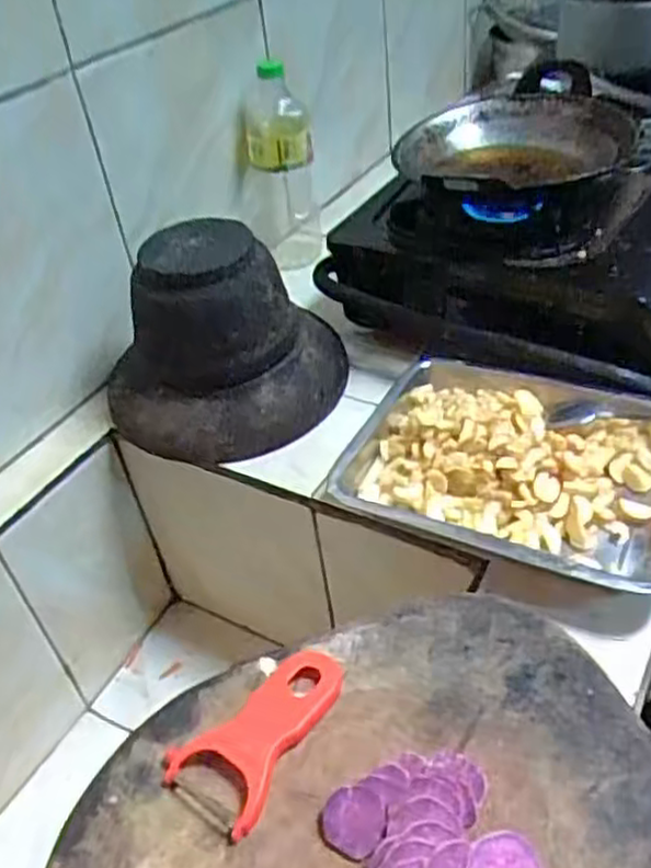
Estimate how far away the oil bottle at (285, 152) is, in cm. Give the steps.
Opposite edges: (264, 59), (286, 270)
Physical size ≈ 26.8 cm
Apparent size = sqrt((286 - 264)^2 + (270 - 59)^2) = 212 px
Focal length ≈ 780 px
Distance = focal length * physical size / apparent size = 780 * 26.8 / 212 = 98.6 cm
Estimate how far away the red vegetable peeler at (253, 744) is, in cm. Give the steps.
Opposite edges: (163, 782), (340, 663)
Physical size ≈ 13.0 cm
Apparent size = sqrt((340 - 163)^2 + (782 - 663)^2) = 213 px
Distance = focal length * physical size / apparent size = 780 * 13.0 / 213 = 47.6 cm
